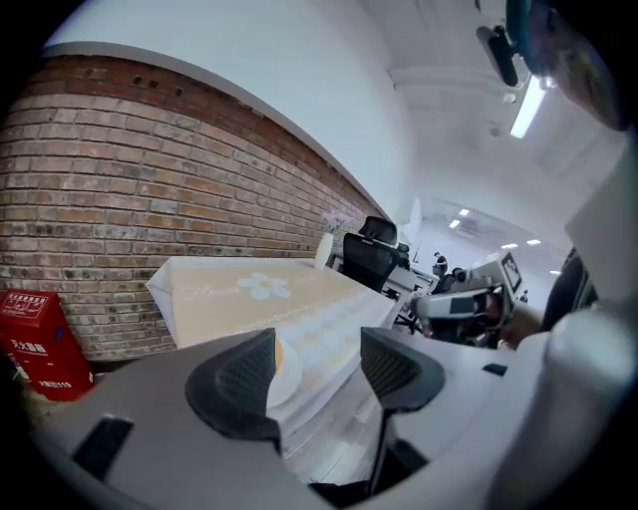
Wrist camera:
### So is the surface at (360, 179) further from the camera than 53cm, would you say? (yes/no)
yes

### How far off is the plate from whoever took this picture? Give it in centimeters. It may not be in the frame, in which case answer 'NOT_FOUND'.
20.8

